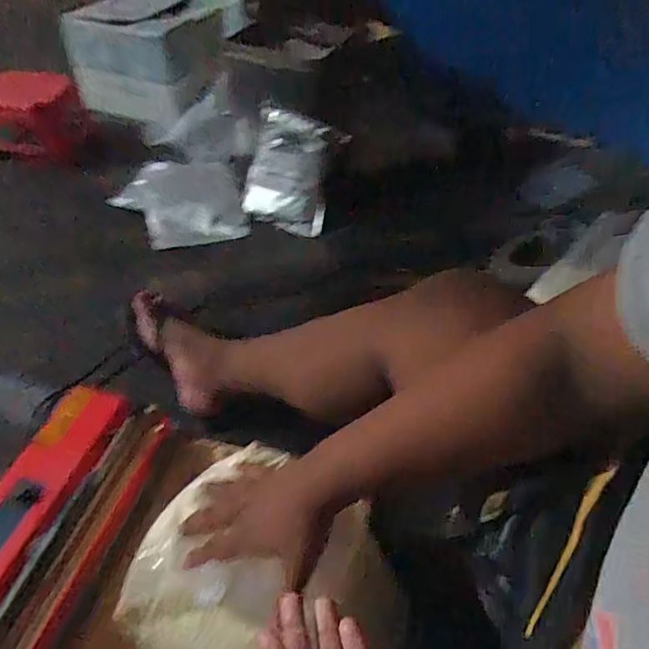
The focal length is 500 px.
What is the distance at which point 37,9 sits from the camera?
139.0 cm

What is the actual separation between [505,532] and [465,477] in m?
0.06

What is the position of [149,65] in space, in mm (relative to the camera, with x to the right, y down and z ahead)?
(-448, -664, 1292)

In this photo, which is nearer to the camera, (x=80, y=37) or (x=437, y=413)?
(x=437, y=413)

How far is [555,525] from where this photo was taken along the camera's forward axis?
0.42 m

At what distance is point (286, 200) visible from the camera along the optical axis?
1.12 meters

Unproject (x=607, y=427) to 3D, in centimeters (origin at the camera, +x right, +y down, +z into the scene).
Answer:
(22.2, 8.1, 39.6)

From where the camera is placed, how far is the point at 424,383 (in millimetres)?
439

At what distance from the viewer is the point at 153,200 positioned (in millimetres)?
1150

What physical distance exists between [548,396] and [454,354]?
8.1 centimetres

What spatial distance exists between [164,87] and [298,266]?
0.68 metres

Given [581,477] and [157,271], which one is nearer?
[581,477]

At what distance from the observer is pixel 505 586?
42.4 cm

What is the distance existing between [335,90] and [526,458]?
905mm

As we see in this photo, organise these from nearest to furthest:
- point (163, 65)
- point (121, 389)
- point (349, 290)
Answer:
point (121, 389) → point (349, 290) → point (163, 65)

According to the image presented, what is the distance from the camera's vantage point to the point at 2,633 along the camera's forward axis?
0.54 metres

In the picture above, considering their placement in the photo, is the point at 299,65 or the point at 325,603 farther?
the point at 299,65

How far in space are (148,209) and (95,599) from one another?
80.9 cm

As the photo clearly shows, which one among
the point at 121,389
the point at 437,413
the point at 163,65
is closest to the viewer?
the point at 437,413

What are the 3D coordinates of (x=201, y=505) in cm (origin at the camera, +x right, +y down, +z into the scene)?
(-13.0, 19.1, 53.5)

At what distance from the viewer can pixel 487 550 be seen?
1.449 ft

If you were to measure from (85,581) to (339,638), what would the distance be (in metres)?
0.38

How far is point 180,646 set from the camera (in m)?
0.49
